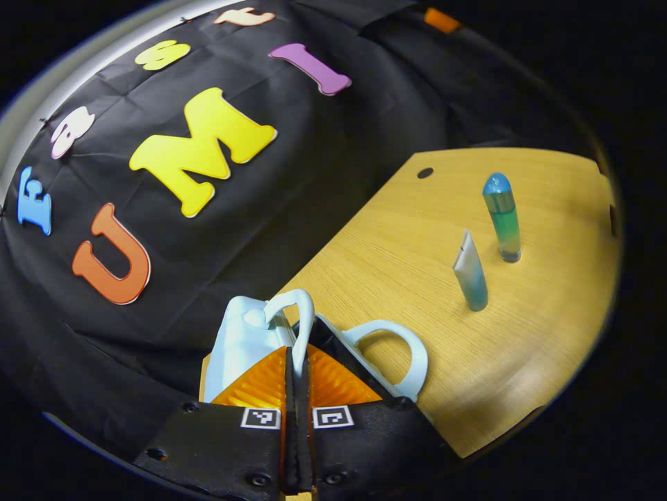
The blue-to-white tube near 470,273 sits 171 millimeters from the camera.
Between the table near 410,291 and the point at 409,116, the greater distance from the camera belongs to the point at 409,116.
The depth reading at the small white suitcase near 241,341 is 142 millimeters.
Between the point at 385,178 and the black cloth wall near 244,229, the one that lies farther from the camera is the point at 385,178.
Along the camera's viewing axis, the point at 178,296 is 501 millimeters out.
